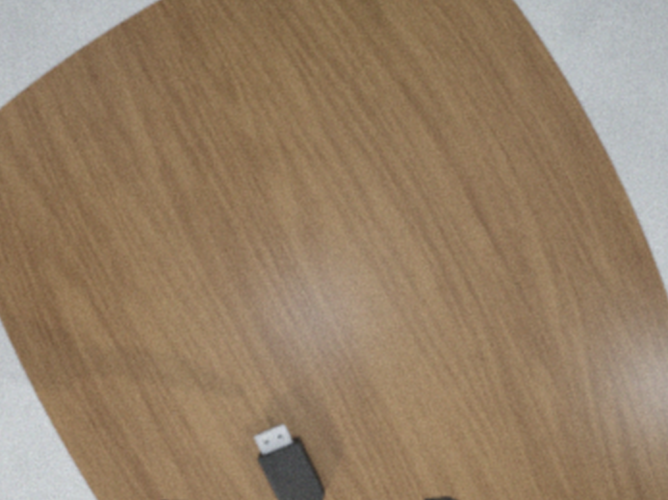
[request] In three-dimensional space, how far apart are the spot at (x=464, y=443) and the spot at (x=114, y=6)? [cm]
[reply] They're about 27.3 cm apart.
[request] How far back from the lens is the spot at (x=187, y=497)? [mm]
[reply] That's 198 mm.
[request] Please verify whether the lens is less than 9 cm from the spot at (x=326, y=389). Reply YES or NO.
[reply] NO
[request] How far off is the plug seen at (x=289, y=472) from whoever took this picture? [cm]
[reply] Somewhere near 19.0 cm.
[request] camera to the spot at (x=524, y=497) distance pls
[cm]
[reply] Somewhere near 20.2 cm.
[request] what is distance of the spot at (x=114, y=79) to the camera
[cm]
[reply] Maybe 21.0 cm.
